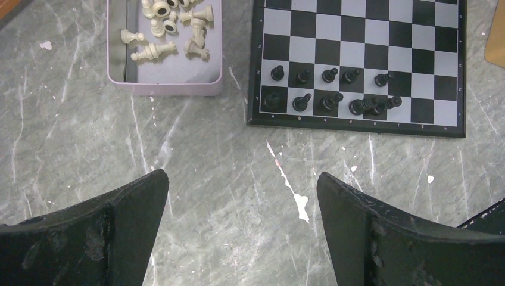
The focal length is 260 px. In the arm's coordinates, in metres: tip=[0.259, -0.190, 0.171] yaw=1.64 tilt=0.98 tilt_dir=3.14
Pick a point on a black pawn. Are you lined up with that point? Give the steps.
Black pawn: pixel (277, 71)
Where the gripper would land if it went straight down: (233, 170)
Error right in the image ≈ 0.047 m
Error up in the image ≈ 0.111 m
Image right, in the arm's axes = (cos(yaw), sin(yaw)) = (cos(1.64), sin(1.64)) = (-0.069, 0.998)
Image up, in the arm's axes = (-sin(yaw), cos(yaw)) = (-0.998, -0.069)
Move = error right × image right + error up × image up = 0.047 × (-0.069, 0.998) + 0.111 × (-0.998, -0.069) = (-0.114, 0.039) m
Target = tip + move = (0.259, -0.190) + (-0.114, 0.039) = (0.145, -0.151) m
Distance to move = √((-0.114)² + 0.039²) = 0.120 m
Lined up (within 0.02 m)? 0.120 ≥ 0.02, so no
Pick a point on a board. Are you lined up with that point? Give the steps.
Board: pixel (396, 37)
Where the gripper would land if it went straight down: (233, 170)
Error right in the image ≈ 0.203 m
Error up in the image ≈ 0.168 m
Image right, in the arm's axes = (cos(yaw), sin(yaw)) = (cos(1.64), sin(1.64)) = (-0.069, 0.998)
Image up, in the arm's axes = (-sin(yaw), cos(yaw)) = (-0.998, -0.069)
Move = error right × image right + error up × image up = 0.203 × (-0.069, 0.998) + 0.168 × (-0.998, -0.069) = (-0.182, 0.191) m
Target = tip + move = (0.259, -0.190) + (-0.182, 0.191) = (0.077, 0.001) m
Distance to move = √((-0.182)² + 0.191²) = 0.264 m
Lined up (within 0.02 m)? 0.264 ≥ 0.02, so no
